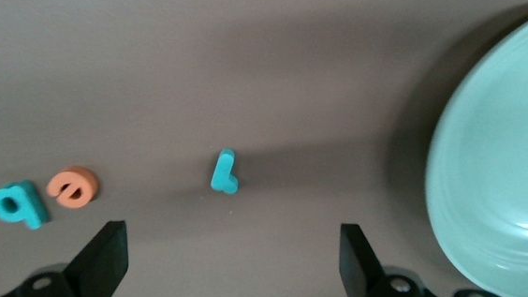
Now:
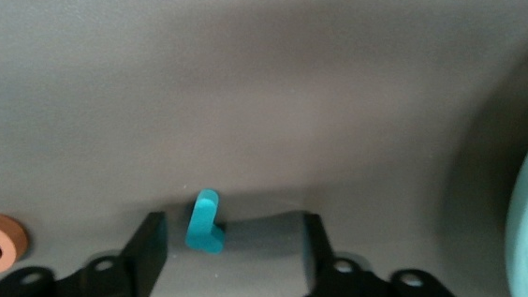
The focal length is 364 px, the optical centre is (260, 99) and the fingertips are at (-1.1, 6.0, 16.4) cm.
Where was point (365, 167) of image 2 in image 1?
[335, 134]
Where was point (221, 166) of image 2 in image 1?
[236, 132]
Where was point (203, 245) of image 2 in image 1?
[223, 187]
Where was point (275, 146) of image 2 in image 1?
[274, 118]
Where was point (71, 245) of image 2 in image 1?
[128, 187]
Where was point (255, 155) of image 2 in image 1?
[260, 124]
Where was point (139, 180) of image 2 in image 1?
[180, 141]
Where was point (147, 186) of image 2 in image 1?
[185, 146]
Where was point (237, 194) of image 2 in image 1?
[247, 151]
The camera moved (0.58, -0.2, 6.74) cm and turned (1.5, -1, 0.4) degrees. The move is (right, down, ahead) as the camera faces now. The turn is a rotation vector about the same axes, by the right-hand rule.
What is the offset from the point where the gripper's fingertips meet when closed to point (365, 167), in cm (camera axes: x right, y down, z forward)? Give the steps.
In image 1: (335, 134)
Lens distortion: small
With the camera's turn undone = (335, 134) rotated by (-1.5, 1, -0.4) degrees = (342, 143)
Parallax in y = 143 - 167 = -24 px
Pixels from centre = 143 - 99 = 44 px
Depth = (focal length * move down - pixels from centre * move ahead) / parallax = (364 * (-0.2) - 44 * 6.74) / (-24) = (-72.8 - 296.56) / (-24) = -369.36 / (-24) = 15.4 cm
Right of the camera = (x - centre x) * depth / focal length = (365 - 260) * 15.4 / 364 = 4.4 cm
Down from the camera = (y - centre y) * depth / focal length = (167 - 99) * 15.4 / 364 = 2.9 cm
Offset = (right, down, depth) - fingertips = (4.4, 2.9, 15.4) - (-1.1, 6.0, 16.4) = (5.5, -3.1, -1.0) cm
Would closing now pinch that exact spot? no
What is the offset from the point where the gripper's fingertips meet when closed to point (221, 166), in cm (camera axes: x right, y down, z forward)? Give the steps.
In image 1: (236, 132)
Lens distortion: small
With the camera's turn undone = (236, 132) rotated by (-1.5, 1, -0.4) degrees = (243, 142)
Parallax in y = 142 - 166 = -24 px
Pixels from centre = 142 - 99 = 43 px
Depth = (focal length * move down - pixels from centre * move ahead) / parallax = (364 * (-0.2) - 43 * 6.74) / (-24) = (-72.8 - 289.82) / (-24) = -362.62 / (-24) = 15.1 cm
Right of the camera = (x - centre x) * depth / focal length = (221 - 260) * 15.1 / 364 = -1.6 cm
Down from the camera = (y - centre y) * depth / focal length = (166 - 99) * 15.1 / 364 = 2.8 cm
Offset = (right, down, depth) - fingertips = (-1.6, 2.8, 15.1) - (-1.1, 6.0, 16.4) = (-0.5, -3.2, -1.3) cm
Would closing now pinch that exact spot? no
